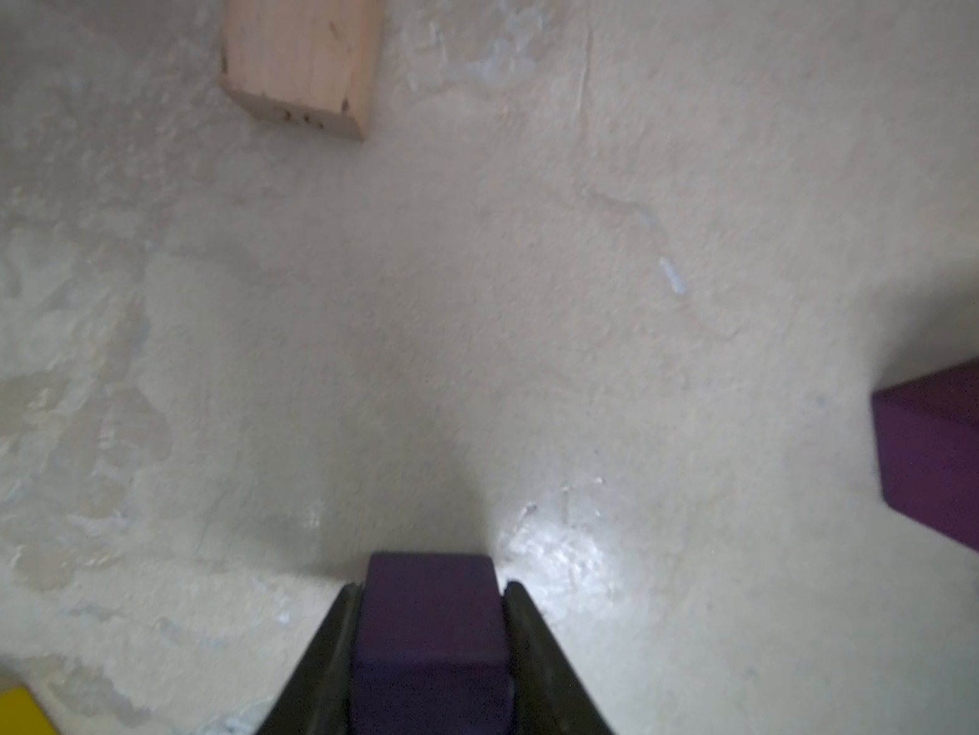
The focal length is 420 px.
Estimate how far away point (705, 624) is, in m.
0.111
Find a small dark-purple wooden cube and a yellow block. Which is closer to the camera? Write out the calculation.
Small dark-purple wooden cube: at (431, 679), depth ≈ 7.6 cm
Yellow block: at (3, 723), depth ≈ 10.4 cm
Comparison: 7.6 < 10.4
Closer to the camera: small dark-purple wooden cube
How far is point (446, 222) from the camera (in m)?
0.091
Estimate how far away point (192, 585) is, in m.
0.106
